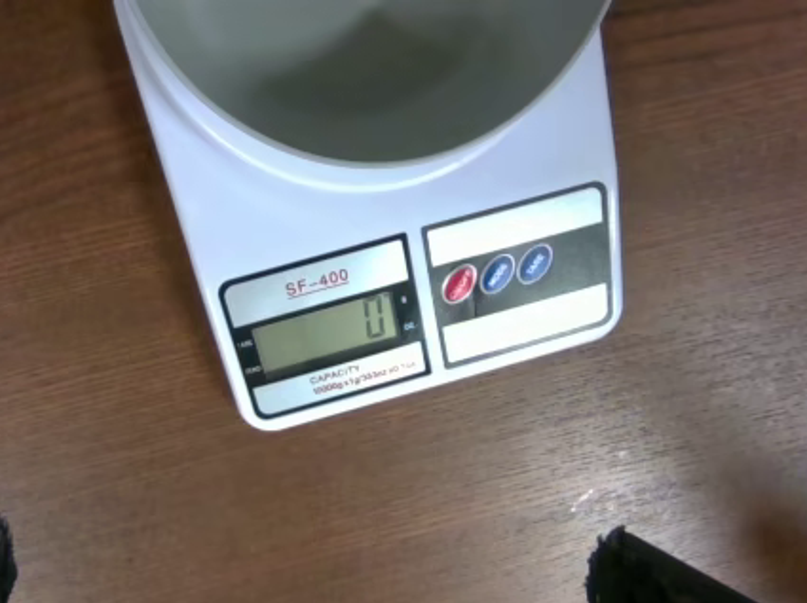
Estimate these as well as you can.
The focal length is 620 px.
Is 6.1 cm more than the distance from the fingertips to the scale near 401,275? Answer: no
